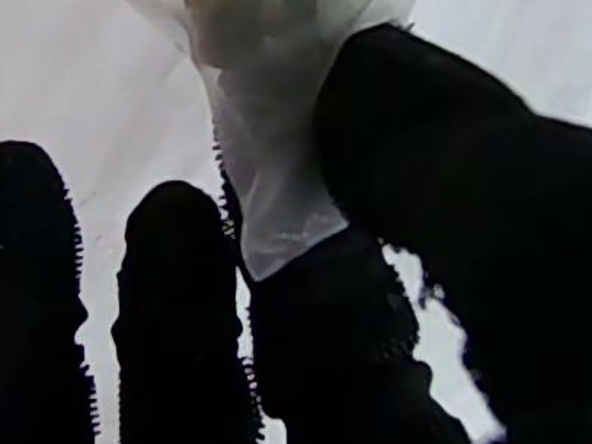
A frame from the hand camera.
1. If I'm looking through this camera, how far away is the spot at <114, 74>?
Around 36.2 centimetres.
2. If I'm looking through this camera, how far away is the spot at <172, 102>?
Around 35.2 centimetres.
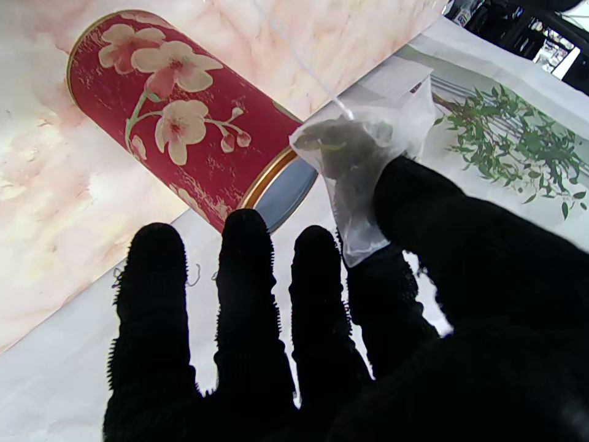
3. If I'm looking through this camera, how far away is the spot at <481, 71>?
Around 74.7 centimetres.
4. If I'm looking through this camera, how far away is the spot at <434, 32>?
Around 82.2 centimetres.
